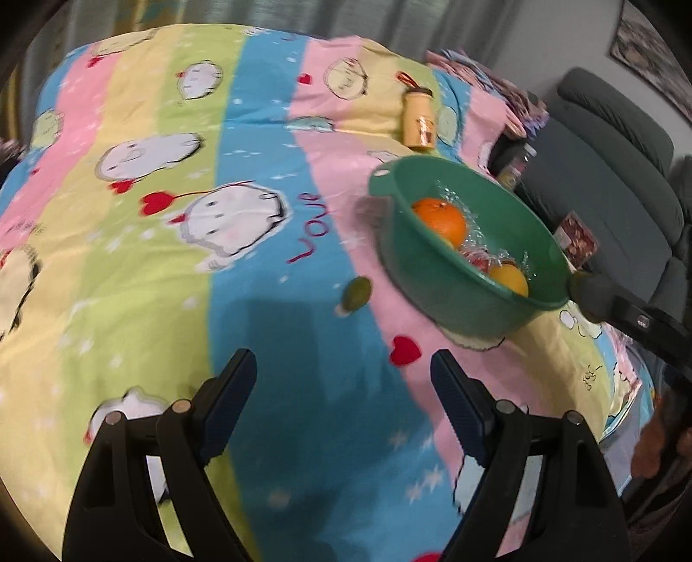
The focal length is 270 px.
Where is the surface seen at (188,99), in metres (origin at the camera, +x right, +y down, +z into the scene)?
(-0.275, -0.318, 0.314)

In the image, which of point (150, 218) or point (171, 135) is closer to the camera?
point (150, 218)

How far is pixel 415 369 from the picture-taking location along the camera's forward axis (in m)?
0.177

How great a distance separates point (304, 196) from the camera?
0.900 ft

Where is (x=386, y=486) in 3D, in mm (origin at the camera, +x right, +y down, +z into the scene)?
(22, 115, 115)

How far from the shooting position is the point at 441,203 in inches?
9.60

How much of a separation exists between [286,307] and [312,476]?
114 millimetres

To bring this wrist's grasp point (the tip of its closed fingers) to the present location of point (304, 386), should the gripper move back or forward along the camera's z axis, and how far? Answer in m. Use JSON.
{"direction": "forward", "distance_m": 0.020}

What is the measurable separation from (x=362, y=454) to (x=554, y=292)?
0.216 meters

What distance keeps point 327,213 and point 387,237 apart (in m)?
0.084

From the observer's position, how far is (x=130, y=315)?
138 mm

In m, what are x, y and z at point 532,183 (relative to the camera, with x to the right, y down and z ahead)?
(0.558, -0.299, 0.613)

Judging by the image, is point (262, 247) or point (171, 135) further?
point (171, 135)

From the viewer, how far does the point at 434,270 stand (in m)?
0.169

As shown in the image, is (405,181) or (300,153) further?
(300,153)

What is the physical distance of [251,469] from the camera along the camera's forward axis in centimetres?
10.9

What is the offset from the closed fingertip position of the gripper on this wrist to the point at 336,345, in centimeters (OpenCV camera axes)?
(-0.7, 0.7, 4.5)

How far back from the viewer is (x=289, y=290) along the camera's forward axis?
193mm

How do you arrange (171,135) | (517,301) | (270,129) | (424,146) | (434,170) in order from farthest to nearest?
1. (424,146)
2. (270,129)
3. (171,135)
4. (434,170)
5. (517,301)

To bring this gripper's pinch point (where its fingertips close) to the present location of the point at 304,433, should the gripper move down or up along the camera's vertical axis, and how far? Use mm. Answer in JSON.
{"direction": "down", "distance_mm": 50}

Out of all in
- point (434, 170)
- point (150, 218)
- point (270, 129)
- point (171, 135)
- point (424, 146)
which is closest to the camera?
point (150, 218)

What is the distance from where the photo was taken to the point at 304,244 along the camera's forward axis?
227 mm

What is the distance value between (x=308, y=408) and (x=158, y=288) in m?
0.135

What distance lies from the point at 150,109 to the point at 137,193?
243 mm

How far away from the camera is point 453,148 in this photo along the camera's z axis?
0.606m

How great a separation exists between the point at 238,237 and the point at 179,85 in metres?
0.367

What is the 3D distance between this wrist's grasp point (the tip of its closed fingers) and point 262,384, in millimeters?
58
